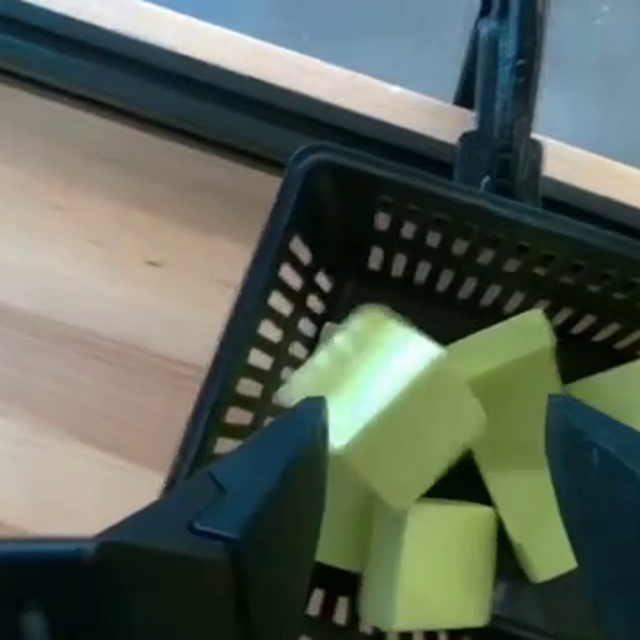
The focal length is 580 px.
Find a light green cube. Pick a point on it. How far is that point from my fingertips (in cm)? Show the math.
Where the fingertips would meet: pixel (444, 419), depth: about 10.9 cm
Light green cube: pixel (431, 569), depth: about 13.9 cm
Forward = object depth - fingertip depth = 13.9 - 10.9 = 3.0 cm
Right of the fingertips: about 0.0 cm
Down from the fingertips: about 4.2 cm
Total distance = sqrt(forward^2 + right^2 + down^2) = sqrt(3.0^2 + 0.0^2 + 4.2^2) = 5.2 cm
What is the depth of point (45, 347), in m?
0.172
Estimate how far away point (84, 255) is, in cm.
17.8
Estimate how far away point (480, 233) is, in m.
0.138
